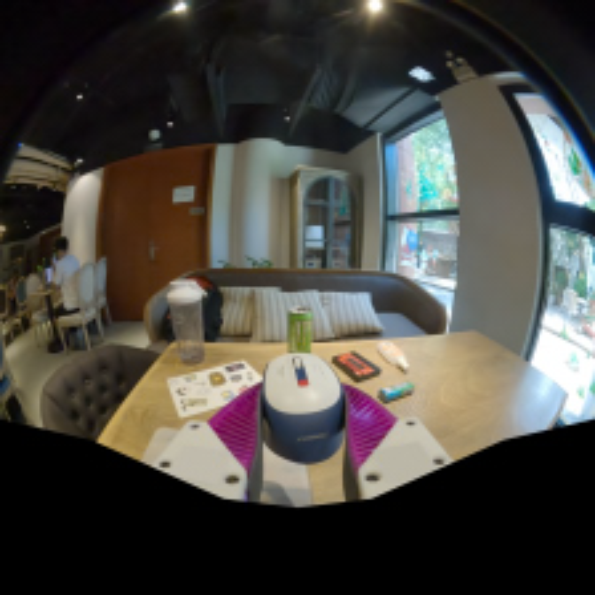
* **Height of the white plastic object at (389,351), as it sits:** 0.026 m.
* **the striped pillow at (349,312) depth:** 1.396 m.
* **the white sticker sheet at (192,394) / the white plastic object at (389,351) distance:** 0.525 m.
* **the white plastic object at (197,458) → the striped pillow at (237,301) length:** 1.449 m.
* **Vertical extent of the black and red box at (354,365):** 0.020 m.
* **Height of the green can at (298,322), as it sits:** 0.152 m.
